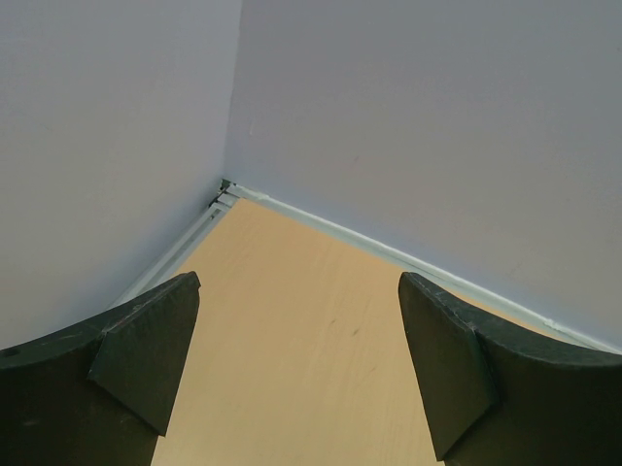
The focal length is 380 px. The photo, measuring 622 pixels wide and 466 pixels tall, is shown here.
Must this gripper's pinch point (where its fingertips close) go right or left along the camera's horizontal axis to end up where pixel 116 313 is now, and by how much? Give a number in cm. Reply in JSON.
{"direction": "left", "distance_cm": 4.7}

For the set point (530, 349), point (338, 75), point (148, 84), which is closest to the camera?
point (530, 349)

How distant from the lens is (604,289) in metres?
0.570

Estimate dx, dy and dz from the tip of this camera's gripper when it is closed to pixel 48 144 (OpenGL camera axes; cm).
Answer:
(-19.9, 8.9, -14.1)

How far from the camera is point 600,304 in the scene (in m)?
0.589

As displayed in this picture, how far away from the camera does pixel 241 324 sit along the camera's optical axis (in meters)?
0.471

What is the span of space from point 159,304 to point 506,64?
0.465 m

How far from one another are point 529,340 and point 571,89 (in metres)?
0.460

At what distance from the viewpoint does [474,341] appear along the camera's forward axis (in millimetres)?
83

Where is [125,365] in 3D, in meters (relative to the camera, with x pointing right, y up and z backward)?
(-0.046, -0.031, -0.093)

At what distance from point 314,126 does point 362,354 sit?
0.329m

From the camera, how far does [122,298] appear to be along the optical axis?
47.7 cm

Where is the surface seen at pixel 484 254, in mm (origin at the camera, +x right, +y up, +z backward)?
(272, -26, -604)

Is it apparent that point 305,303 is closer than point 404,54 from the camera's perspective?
No

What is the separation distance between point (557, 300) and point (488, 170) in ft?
0.881

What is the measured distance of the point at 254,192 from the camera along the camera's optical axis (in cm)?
67.6

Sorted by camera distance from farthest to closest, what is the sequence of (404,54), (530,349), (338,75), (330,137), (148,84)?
1. (330,137)
2. (338,75)
3. (404,54)
4. (148,84)
5. (530,349)

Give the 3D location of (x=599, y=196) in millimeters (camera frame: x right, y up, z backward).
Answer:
(369, 54, -486)

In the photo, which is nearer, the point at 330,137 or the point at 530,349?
the point at 530,349

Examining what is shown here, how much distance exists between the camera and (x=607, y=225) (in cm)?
50.7

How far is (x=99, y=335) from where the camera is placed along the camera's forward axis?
0.085 m

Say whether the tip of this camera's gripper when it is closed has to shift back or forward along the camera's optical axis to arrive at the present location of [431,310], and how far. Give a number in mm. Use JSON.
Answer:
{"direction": "back", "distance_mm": 36}

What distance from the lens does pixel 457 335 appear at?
3.65 inches

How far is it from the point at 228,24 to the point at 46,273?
354 mm

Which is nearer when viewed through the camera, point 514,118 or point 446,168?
point 514,118

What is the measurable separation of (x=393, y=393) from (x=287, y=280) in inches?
8.03

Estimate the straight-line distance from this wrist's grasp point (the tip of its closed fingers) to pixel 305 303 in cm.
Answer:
37.9
